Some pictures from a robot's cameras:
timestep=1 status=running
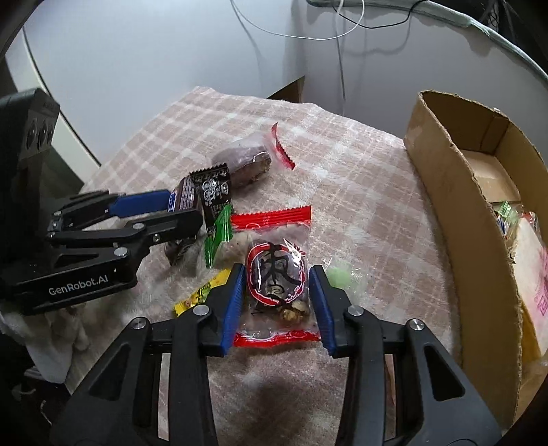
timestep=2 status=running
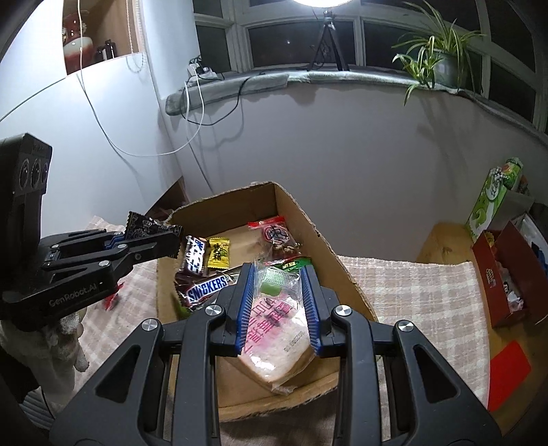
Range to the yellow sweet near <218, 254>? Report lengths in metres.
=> ~0.266 m.
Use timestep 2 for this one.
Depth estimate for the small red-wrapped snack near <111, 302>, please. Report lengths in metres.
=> ~0.214 m.
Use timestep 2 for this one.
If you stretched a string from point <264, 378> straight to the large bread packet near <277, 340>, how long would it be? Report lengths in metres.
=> ~0.036 m.
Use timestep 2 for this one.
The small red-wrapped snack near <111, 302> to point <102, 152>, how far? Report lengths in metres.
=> ~0.435 m.
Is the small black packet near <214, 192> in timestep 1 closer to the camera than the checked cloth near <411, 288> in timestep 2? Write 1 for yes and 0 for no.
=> 1
